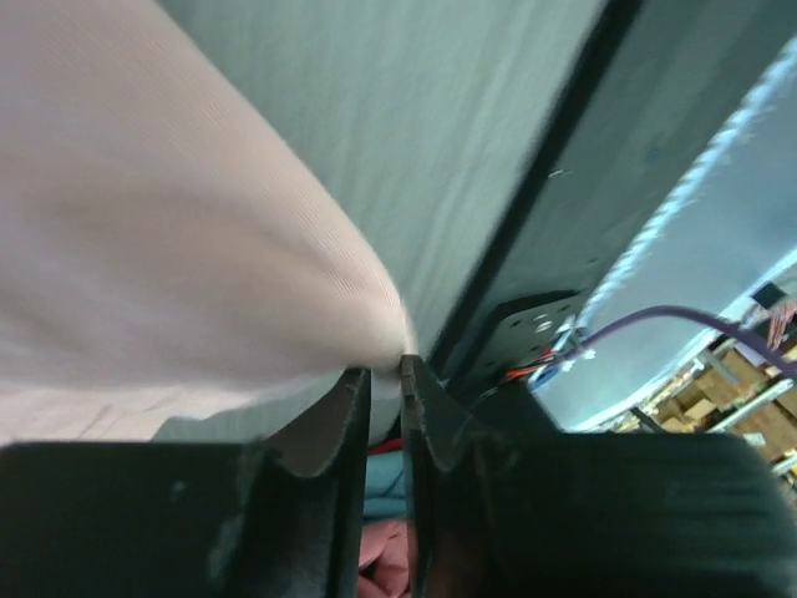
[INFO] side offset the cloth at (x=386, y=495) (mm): 5 to the left
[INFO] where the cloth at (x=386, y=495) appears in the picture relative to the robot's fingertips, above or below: below
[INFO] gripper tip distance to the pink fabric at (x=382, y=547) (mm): 192
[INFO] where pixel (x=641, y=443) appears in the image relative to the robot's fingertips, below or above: below
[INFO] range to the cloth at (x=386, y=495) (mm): 327
